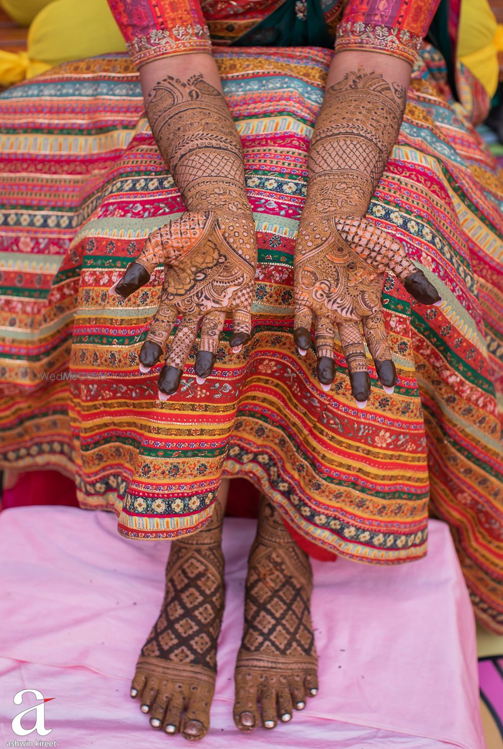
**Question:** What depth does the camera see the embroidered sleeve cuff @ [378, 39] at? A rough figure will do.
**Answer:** approximately 104 centimeters

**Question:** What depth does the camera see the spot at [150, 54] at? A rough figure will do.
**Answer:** approximately 103 centimeters

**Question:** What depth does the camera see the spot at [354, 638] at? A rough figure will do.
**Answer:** approximately 109 centimeters

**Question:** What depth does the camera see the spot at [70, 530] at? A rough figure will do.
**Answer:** approximately 120 centimeters

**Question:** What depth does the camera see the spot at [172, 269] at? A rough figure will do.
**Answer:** approximately 88 centimeters

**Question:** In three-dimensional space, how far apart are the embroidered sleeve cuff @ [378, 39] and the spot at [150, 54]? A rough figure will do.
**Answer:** approximately 23 centimeters

